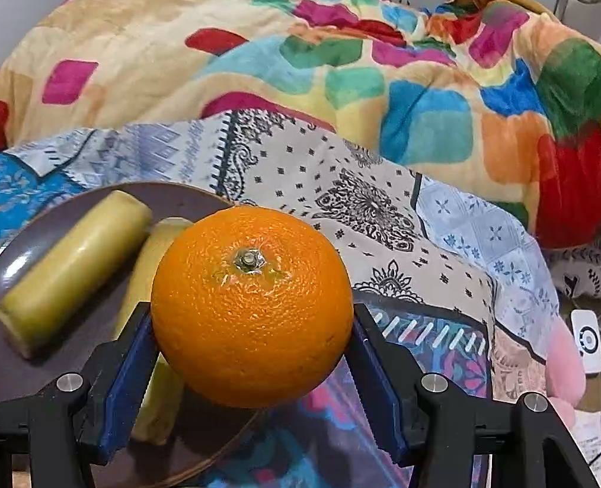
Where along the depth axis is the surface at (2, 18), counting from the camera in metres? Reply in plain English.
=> Measured from the camera, the surface at (2, 18) is 0.869 m away.
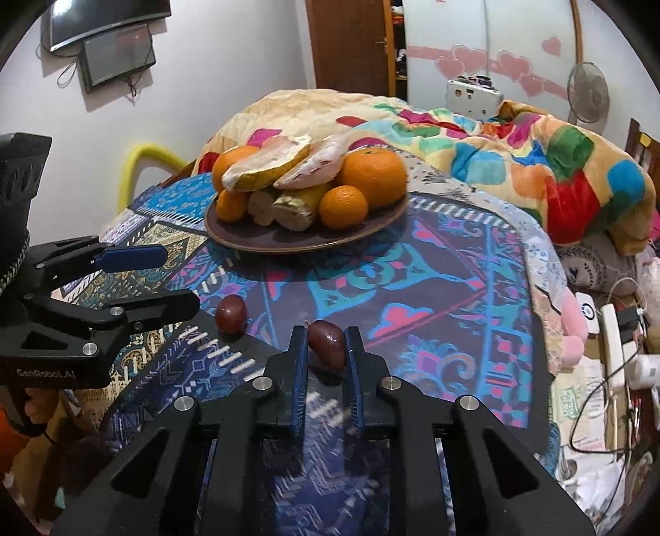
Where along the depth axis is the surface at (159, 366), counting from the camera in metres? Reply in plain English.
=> Measured from the camera, the surface at (159, 366) is 0.132 m away.
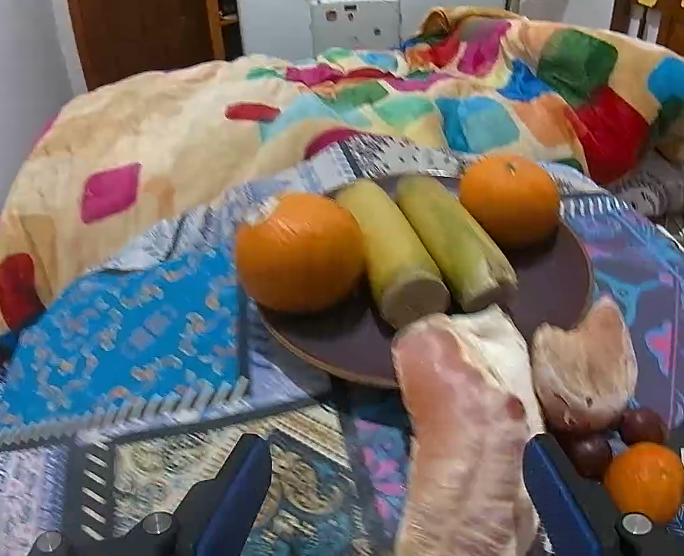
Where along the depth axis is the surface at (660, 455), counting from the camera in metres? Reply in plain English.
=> Measured from the camera, the surface at (660, 455) is 0.108 m away.
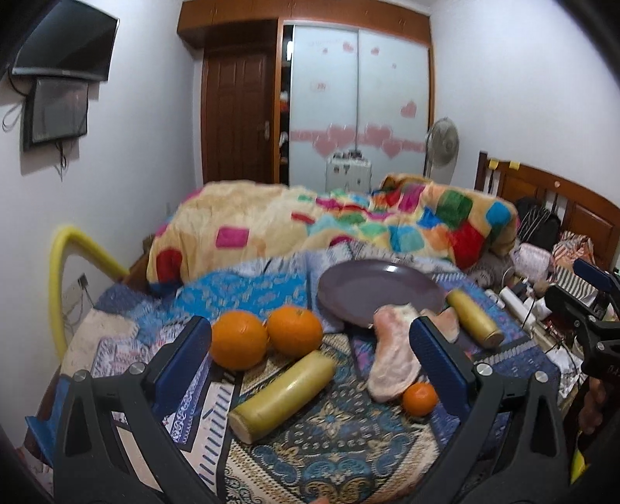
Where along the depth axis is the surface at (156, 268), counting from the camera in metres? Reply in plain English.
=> Measured from the camera, the surface at (156, 268) is 0.601 m away.
